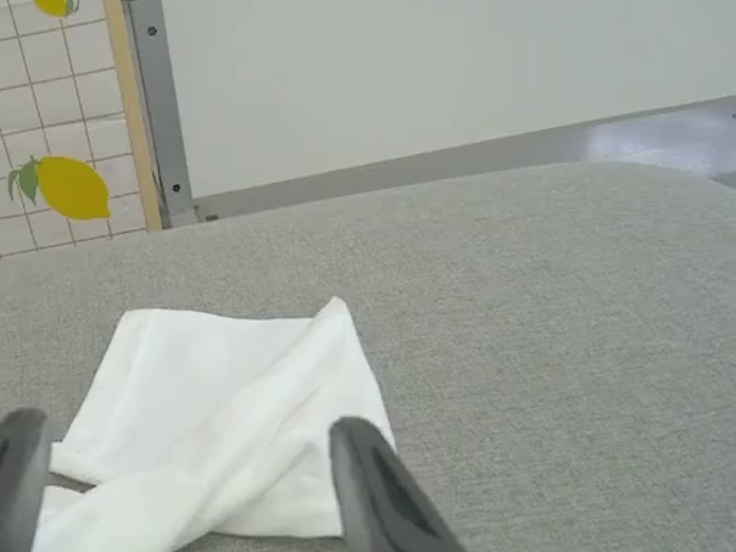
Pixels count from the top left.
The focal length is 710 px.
Operator: i need the depth for the twisted sleeve at (x=235, y=430)
(in centimeters) Format: JSON
Robot: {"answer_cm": 20.5}
Operator: Camera-to-point at (x=577, y=69) range, in centimeters? Format: JSON
Robot: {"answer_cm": 119.0}
Operator: Say how far the twisted sleeve at (x=235, y=430) is from the point at (x=673, y=361). (in centimeters) Format: JSON
Robot: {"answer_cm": 17.8}
Operator: How far back is the point at (x=673, y=361) relative to the point at (x=564, y=509), as seen by the camera, in centimeters? Format: JSON
Robot: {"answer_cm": 7.3}
Operator: how far the point at (x=564, y=509) from the point at (x=577, y=69)
(in centimeters) Format: JSON
Robot: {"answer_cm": 105.3}
Operator: Between the point at (x=378, y=121) and the point at (x=679, y=293), which is nearer the lens? Format: JSON
Robot: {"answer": "point at (x=679, y=293)"}
